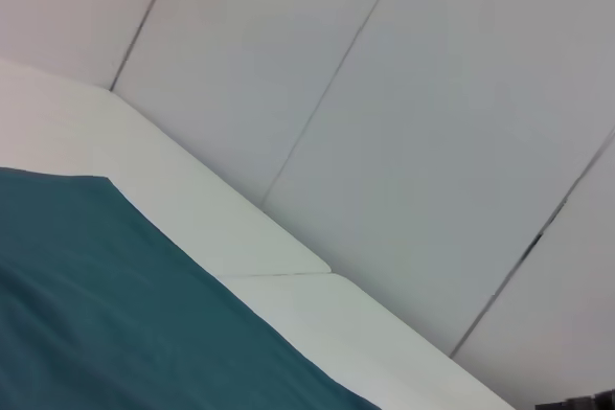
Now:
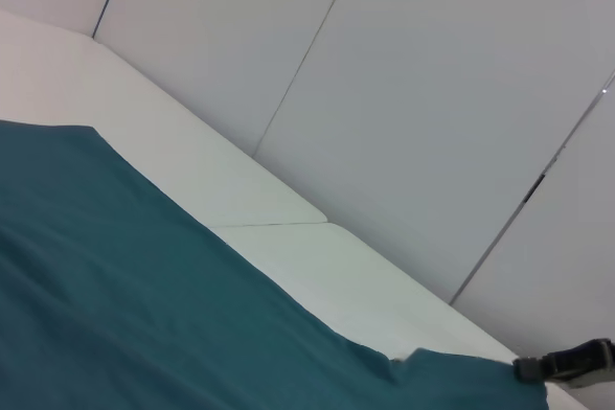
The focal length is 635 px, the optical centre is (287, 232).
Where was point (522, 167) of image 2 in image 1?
[522, 223]
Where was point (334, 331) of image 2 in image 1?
[334, 381]
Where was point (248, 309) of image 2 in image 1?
[249, 357]
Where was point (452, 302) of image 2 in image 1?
[453, 355]
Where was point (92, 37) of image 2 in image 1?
[110, 90]
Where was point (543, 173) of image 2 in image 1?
[542, 229]
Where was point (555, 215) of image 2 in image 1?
[556, 271]
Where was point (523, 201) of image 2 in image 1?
[524, 256]
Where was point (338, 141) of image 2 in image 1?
[343, 194]
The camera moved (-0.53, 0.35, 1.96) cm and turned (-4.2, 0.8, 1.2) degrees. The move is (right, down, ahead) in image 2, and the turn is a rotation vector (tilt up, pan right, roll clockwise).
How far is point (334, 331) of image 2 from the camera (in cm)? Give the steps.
Same point in image 1: (334, 381)
Lens distortion: small
Without the rotation = (334, 381) rotated by (4.2, -0.8, -1.2) degrees = (327, 332)
Disparity in x = 327 − 334 = -7 px, too small to triangulate
Depth ≈ 57.6 cm
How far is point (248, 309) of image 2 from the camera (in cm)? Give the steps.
Same point in image 1: (249, 357)
Lens distortion: small
Without the rotation = (249, 357) rotated by (4.2, -0.8, -1.2) degrees = (243, 310)
Disparity in x = 243 − 248 = -5 px, too small to triangulate
Depth ≈ 54.1 cm
